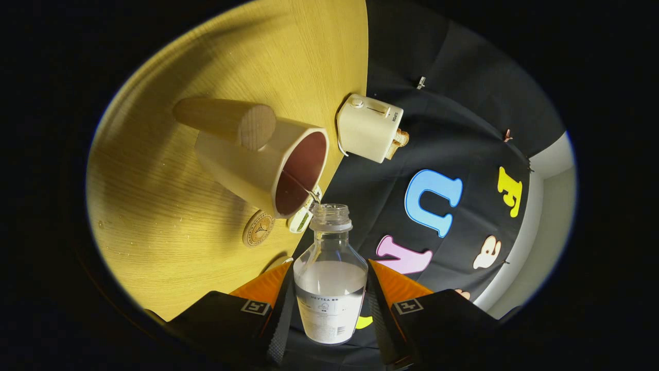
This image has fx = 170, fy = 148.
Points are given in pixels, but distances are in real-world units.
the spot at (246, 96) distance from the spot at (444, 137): 959 millimetres
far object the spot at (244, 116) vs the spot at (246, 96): the spot at (246, 96)
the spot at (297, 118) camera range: 246 millimetres
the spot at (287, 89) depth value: 191 millimetres
